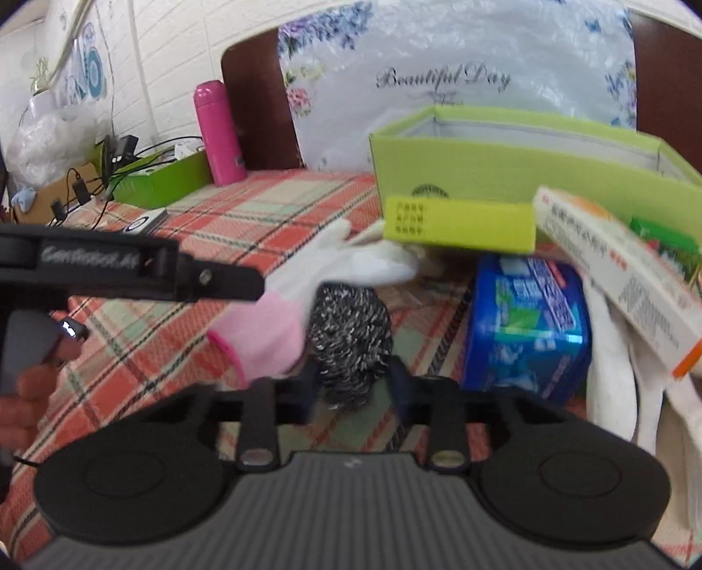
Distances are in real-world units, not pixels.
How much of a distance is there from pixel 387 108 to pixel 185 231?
0.304 meters

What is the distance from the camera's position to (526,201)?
0.196m

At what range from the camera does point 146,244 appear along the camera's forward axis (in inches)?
3.71

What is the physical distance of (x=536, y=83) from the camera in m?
0.266

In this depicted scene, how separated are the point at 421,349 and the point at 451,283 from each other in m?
0.063

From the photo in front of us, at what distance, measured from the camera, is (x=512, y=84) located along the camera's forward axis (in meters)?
0.281

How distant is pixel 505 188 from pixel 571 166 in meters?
0.051

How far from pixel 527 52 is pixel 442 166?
0.703 feet

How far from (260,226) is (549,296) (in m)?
0.294

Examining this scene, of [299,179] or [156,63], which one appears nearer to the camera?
[299,179]

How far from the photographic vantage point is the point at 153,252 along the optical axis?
9.8cm

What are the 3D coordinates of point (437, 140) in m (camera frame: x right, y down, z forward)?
(0.059, -0.100, 0.203)

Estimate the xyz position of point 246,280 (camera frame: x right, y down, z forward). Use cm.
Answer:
(-4.8, -0.3, 14.5)

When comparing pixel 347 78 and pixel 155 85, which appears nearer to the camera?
pixel 347 78

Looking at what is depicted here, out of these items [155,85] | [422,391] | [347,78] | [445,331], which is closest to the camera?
[422,391]

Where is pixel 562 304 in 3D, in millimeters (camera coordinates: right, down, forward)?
(86, 8, 114)

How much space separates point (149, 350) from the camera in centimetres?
20.7

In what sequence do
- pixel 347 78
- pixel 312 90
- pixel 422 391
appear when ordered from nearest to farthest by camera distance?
pixel 422 391
pixel 347 78
pixel 312 90

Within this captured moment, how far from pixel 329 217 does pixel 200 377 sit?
0.204m

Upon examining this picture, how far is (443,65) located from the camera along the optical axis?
0.310 meters

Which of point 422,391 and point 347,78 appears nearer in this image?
point 422,391

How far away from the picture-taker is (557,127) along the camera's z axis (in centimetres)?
26.1

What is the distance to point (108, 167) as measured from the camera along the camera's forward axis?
0.812m
